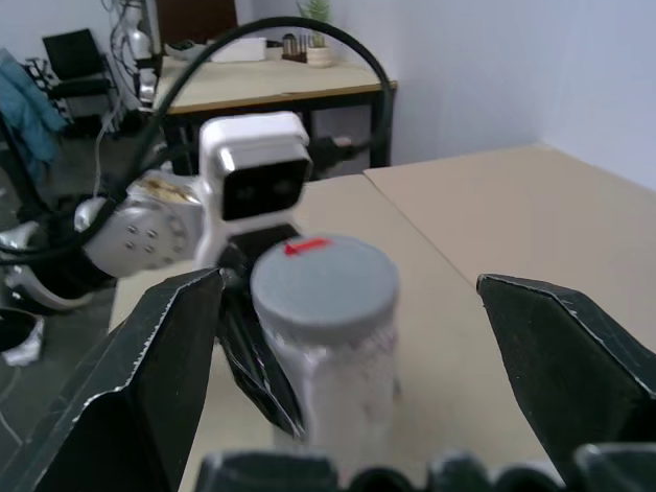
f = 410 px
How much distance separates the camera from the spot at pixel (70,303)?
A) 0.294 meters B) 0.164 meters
A)

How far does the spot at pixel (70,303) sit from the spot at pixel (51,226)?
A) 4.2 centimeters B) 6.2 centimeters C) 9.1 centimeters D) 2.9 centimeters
B)

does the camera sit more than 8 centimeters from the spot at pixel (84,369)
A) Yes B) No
B)

